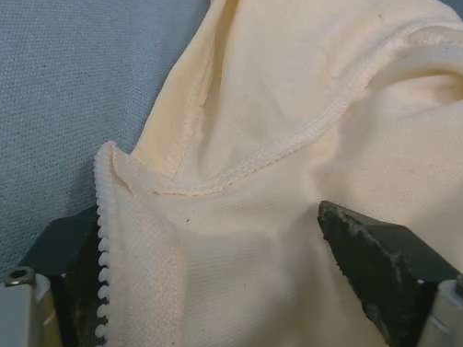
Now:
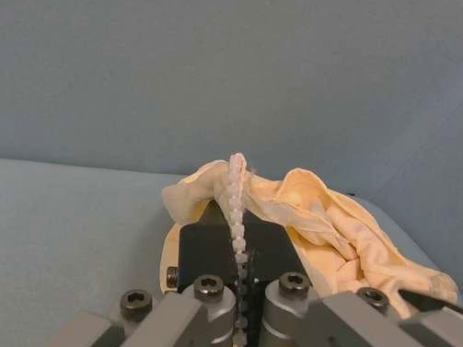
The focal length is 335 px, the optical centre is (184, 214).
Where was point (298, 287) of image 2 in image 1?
on the gripper
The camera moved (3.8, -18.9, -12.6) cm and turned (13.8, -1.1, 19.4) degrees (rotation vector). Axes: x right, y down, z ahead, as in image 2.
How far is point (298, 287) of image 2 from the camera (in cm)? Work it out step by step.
In image 1: it moves with the camera, so can't triangulate
Depth ≈ 11.9 cm
